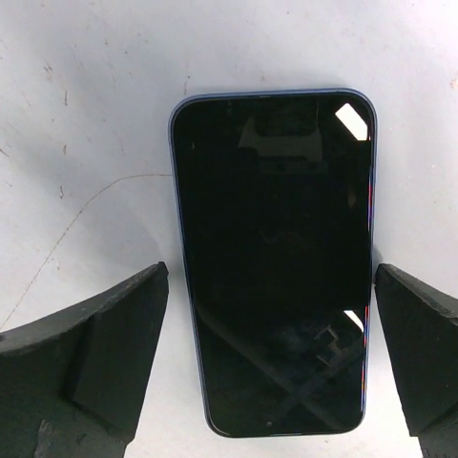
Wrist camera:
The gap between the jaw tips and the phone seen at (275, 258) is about 1cm.
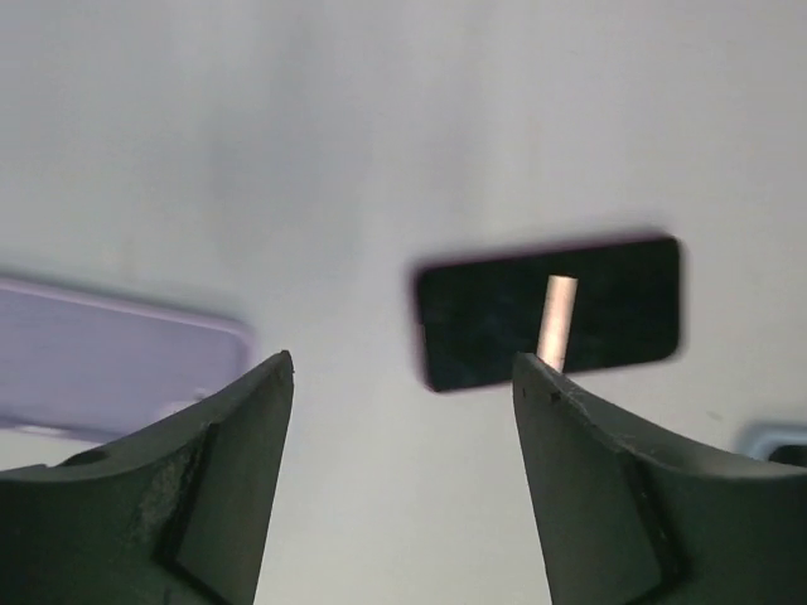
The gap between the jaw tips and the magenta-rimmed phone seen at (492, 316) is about 12cm.
